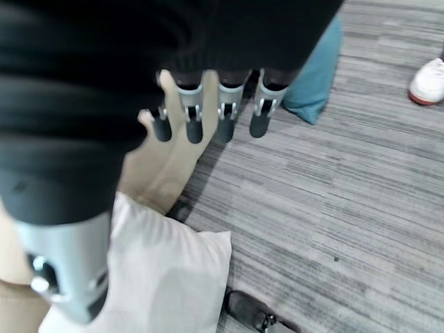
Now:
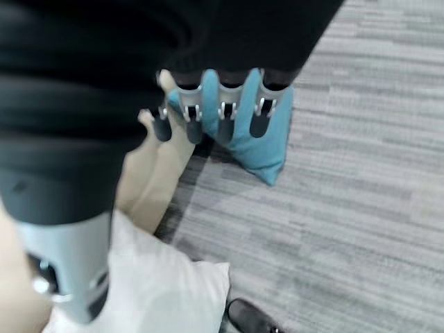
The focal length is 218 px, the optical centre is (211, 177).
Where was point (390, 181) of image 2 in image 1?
[430, 124]
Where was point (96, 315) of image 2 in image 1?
on the gripper
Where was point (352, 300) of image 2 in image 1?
[380, 223]
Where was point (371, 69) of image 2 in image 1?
[422, 22]
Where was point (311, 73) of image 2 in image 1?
[360, 23]
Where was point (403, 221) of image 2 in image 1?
[439, 159]
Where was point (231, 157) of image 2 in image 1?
hidden
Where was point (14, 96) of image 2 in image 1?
on the gripper
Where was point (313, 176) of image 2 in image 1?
[354, 117]
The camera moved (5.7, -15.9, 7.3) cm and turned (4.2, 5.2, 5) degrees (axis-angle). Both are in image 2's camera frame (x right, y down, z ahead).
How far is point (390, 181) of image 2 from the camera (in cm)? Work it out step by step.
Match in image 1: (430, 124)
Lens distortion: small
Without the rotation = (430, 124) rotated by (-4.2, -5.2, -5) degrees = (386, 128)
Shift in y = 128 - 181 = -53 px
Pixels from centre = 128 - 177 = -49 px
Depth = (focal length × move down - pixels from centre × move ahead) / shift = (218 × (-15.9) - (-49) × 7.3) / (-53) = (-3466.2 - (-357.7)) / (-53) = -3108.5 / (-53) = 58.7 cm
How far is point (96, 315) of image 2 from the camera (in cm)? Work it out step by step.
Match in image 1: it moves with the camera, so can't triangulate
Depth ≈ 7.6 cm
